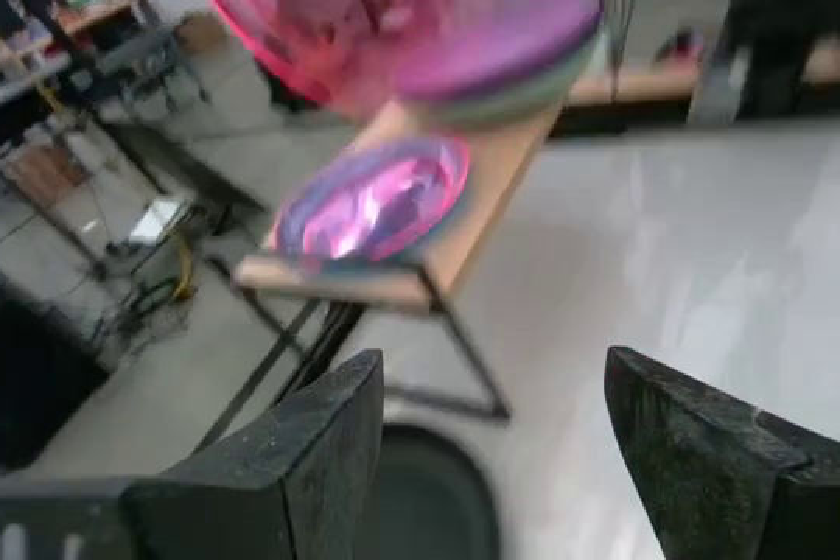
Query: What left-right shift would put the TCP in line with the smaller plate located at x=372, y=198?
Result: left: 7.8 cm
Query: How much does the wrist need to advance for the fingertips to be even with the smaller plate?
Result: roughly 29.3 cm
